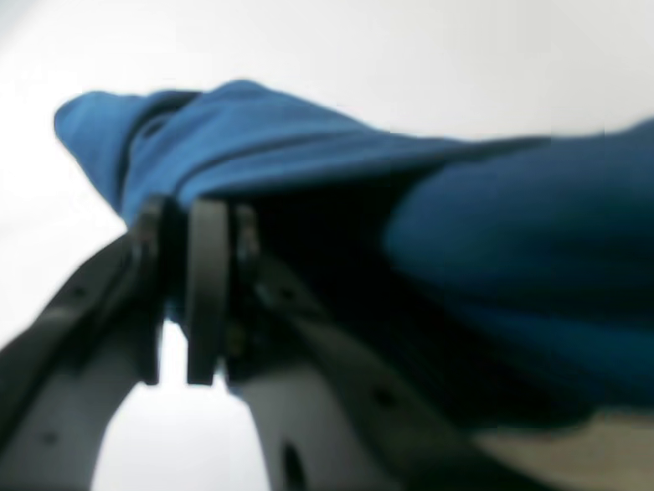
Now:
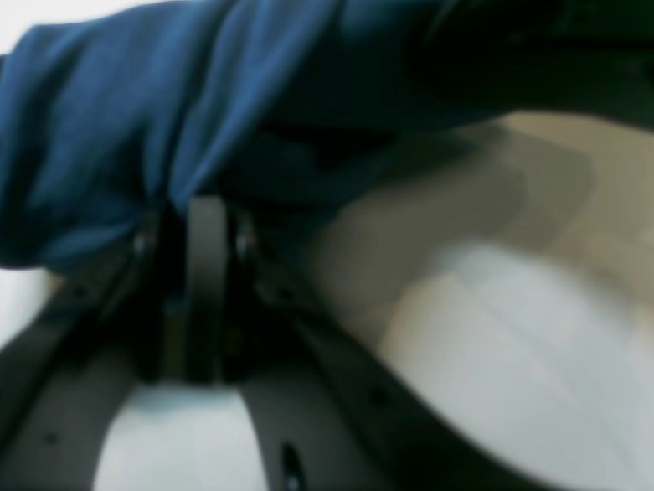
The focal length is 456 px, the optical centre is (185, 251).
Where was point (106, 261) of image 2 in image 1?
on the gripper
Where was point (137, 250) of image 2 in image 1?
on the gripper
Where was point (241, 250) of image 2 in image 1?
on the gripper
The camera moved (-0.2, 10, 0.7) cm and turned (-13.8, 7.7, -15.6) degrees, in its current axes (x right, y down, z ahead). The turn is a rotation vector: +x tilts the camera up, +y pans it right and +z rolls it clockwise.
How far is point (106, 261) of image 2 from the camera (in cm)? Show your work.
Match in image 1: it moves with the camera, so can't triangulate
Depth by eye: about 9.4 cm
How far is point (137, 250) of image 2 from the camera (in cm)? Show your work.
Match in image 1: it moves with the camera, so can't triangulate
Depth by eye: about 9.7 cm
